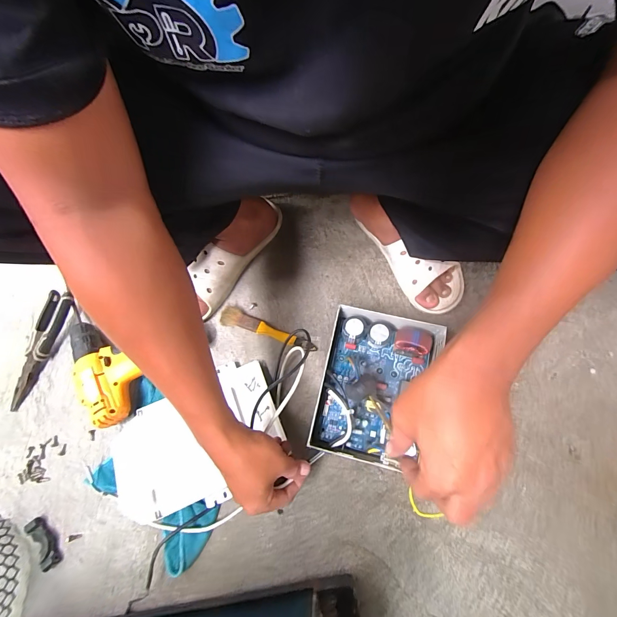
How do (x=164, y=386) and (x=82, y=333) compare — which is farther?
(x=82, y=333)

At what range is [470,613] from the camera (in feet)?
1.341

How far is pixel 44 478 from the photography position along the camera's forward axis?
18.82 inches

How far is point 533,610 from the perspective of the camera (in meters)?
0.405

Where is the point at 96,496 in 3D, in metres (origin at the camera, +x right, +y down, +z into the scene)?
(-0.319, 0.282, 0.469)

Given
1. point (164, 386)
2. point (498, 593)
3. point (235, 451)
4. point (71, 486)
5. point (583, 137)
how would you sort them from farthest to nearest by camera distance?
point (71, 486) > point (498, 593) > point (235, 451) > point (164, 386) > point (583, 137)

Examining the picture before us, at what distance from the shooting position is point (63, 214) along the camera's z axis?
0.221 m

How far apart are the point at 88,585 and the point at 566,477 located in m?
0.700

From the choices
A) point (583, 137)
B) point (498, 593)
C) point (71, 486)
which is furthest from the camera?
point (71, 486)

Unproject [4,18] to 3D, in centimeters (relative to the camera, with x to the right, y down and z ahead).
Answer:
(-14.8, -14.1, 15.2)

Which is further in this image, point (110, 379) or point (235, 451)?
point (110, 379)

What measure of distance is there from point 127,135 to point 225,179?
8.9cm

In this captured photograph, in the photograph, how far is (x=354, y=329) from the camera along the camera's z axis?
0.451 meters

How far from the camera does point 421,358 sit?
18.48 inches

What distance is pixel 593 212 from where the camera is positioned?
0.210 metres

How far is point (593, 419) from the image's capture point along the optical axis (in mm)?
472

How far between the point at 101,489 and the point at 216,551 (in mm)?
191

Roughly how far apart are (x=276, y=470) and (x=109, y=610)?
33.2 cm

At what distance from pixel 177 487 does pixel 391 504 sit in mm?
308

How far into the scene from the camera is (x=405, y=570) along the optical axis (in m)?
0.428

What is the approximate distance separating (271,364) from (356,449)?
18.8 cm

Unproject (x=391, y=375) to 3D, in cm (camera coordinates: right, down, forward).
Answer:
(12.4, 10.1, 46.9)
